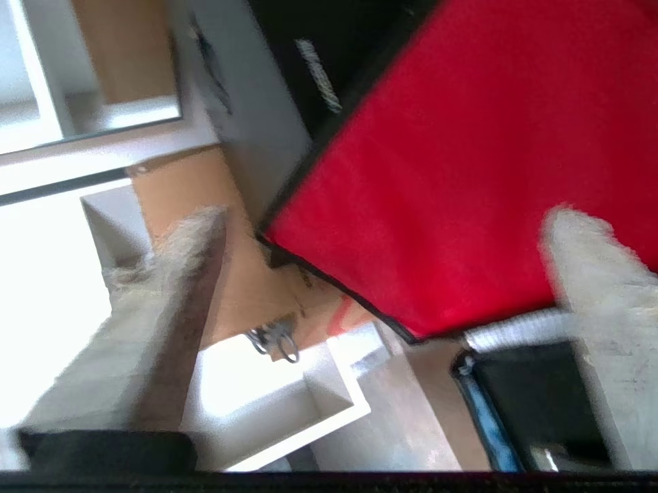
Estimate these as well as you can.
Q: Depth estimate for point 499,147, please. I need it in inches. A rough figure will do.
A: 9 inches
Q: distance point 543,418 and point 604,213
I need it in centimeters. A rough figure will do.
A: 17 centimeters
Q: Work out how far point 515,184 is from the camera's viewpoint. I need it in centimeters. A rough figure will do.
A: 22 centimeters
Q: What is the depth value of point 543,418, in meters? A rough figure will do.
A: 0.30 meters
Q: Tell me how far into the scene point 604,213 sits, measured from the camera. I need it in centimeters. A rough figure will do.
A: 20 centimeters
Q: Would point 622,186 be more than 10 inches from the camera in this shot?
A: nope
